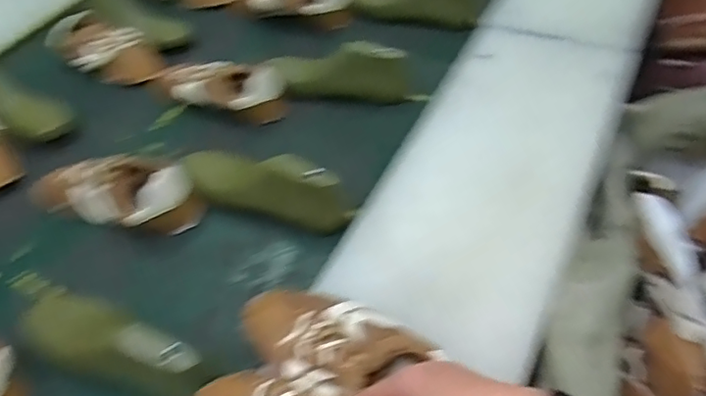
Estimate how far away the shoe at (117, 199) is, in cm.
79.1
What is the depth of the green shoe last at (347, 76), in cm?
89.9
